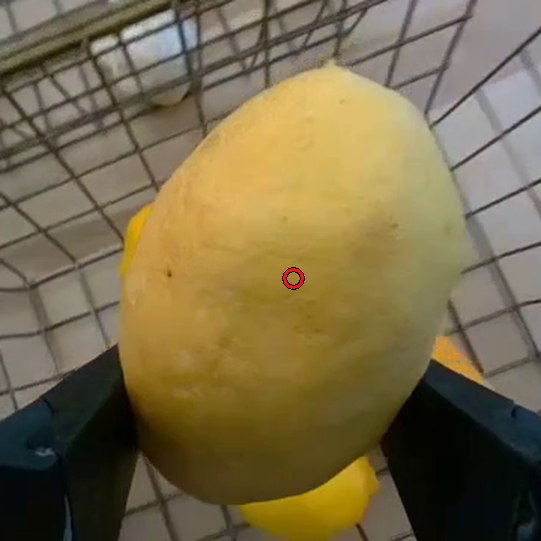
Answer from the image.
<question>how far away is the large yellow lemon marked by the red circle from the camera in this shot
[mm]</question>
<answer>66 mm.</answer>
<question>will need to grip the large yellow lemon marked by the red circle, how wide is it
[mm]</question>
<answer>48 mm.</answer>
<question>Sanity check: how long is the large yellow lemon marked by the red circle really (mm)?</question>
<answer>74 mm.</answer>
